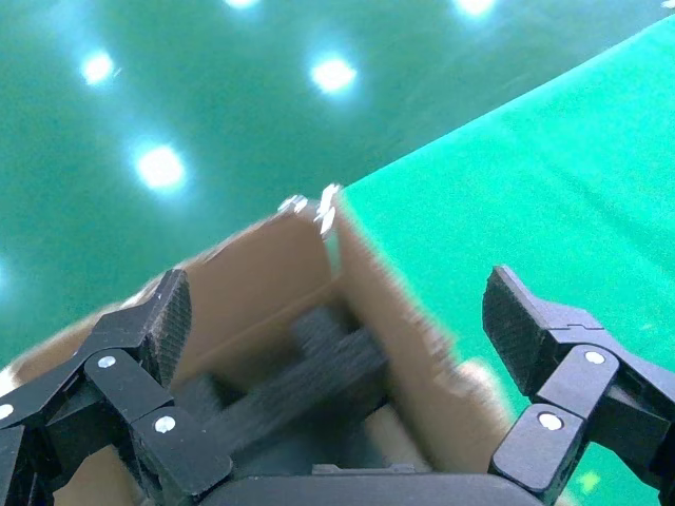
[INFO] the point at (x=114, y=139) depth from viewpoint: 0.598 m
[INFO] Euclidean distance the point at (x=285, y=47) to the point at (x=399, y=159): 0.245 m
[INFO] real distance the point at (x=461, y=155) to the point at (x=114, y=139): 0.450 m
